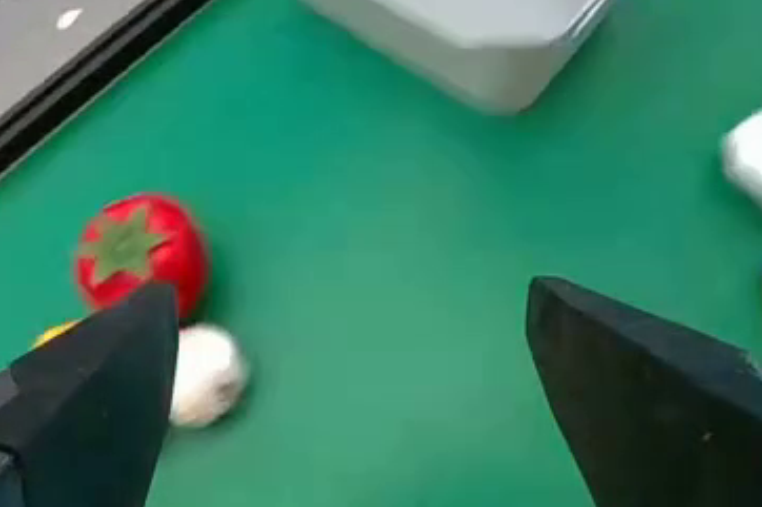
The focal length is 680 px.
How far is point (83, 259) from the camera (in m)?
0.329
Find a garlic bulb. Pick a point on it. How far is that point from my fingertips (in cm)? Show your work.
Where the fingertips would meet: pixel (349, 318), depth ≈ 11.0 cm
Garlic bulb: pixel (207, 379), depth ≈ 32.4 cm
Forward = object depth − fingertip depth = 32.4 − 11.0 = 21.4 cm
Right of the fingertips ≈ -4.7 cm
Down from the fingertips ≈ 6.7 cm
Straight-line distance = √(forward² + right² + down²) = √(21.4² + (-4.7)² + 6.7²) = 22.9 cm
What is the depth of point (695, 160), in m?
0.366
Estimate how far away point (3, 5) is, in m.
1.677
